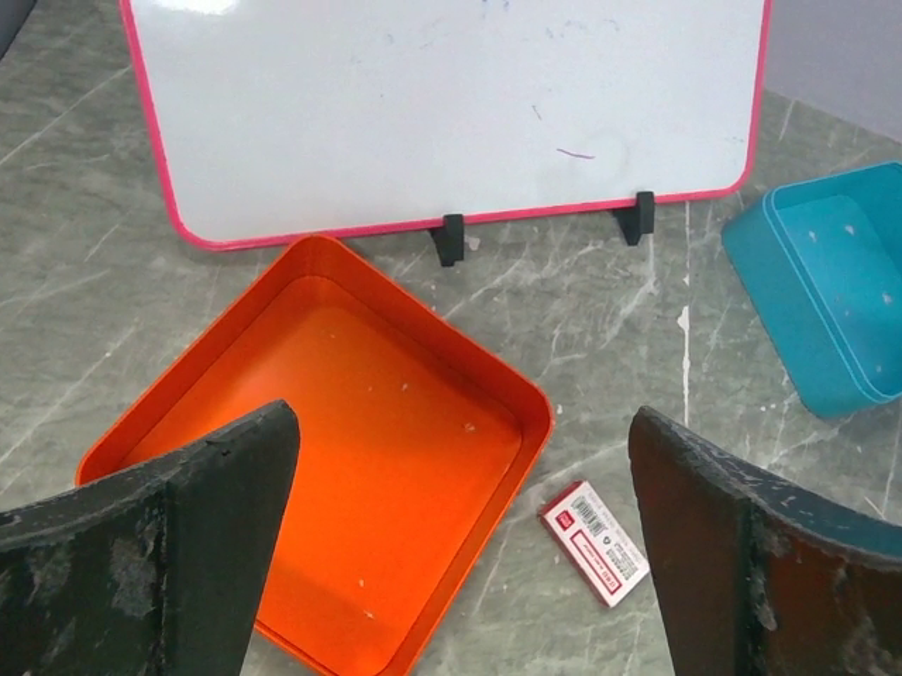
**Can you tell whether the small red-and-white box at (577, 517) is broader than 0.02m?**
Yes.

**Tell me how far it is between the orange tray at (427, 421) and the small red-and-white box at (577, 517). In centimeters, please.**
11.1cm.

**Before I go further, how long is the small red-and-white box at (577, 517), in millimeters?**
72mm.

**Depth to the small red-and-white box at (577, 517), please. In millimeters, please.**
381mm.

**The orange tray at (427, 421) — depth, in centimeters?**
38.8cm.

